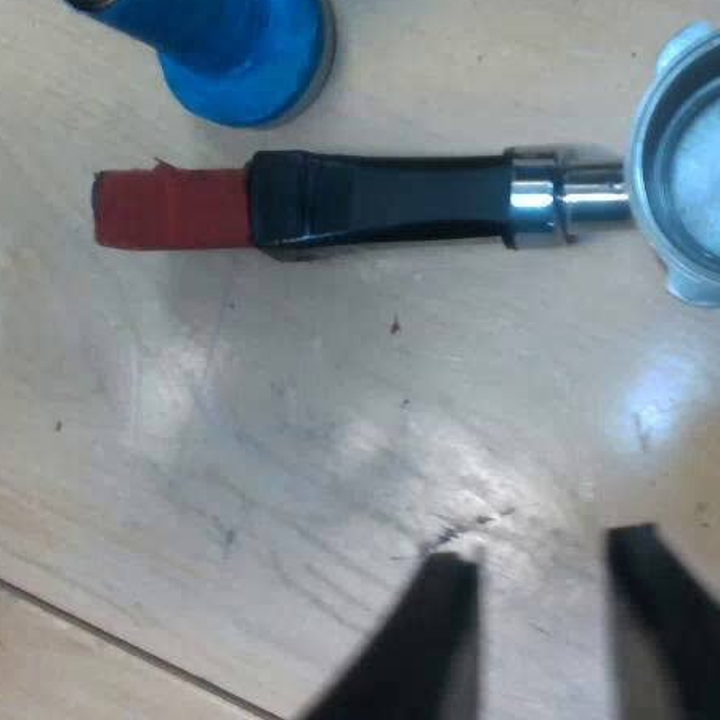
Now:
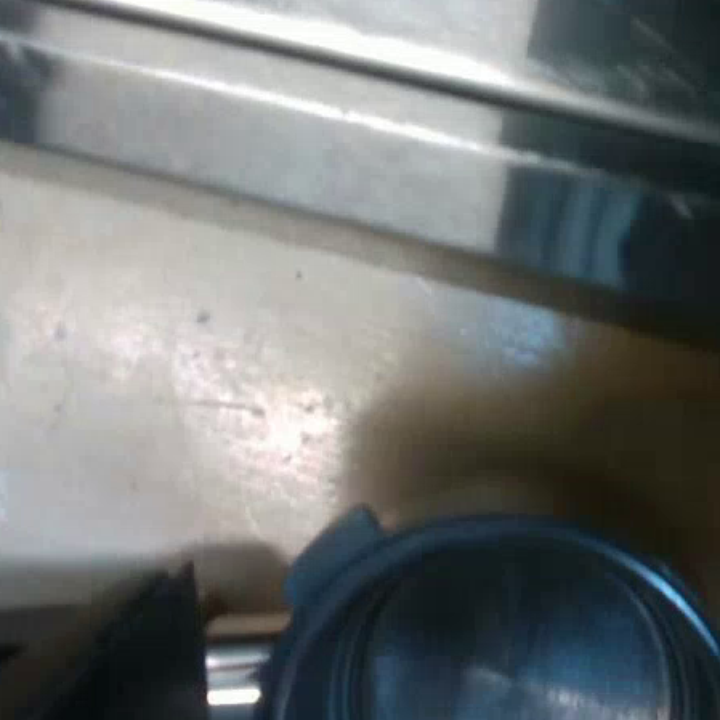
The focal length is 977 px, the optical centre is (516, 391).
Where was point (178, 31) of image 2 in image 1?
out of view
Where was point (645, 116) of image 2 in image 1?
out of view
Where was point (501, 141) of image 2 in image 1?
out of view
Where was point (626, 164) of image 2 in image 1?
out of view
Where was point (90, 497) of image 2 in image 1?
[490, 110]
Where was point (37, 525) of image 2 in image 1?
[454, 128]
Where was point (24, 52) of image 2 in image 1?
out of view
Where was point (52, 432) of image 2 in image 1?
[473, 69]
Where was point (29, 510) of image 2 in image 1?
[450, 119]
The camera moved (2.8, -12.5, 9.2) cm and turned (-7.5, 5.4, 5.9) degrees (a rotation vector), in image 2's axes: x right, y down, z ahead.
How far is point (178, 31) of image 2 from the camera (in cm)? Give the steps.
Same point in image 1: out of view, so can't triangulate
Depth ≈ 8.8 cm
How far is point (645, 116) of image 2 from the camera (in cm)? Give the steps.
Same point in image 1: out of view, so can't triangulate
Depth ≈ 8.2 cm
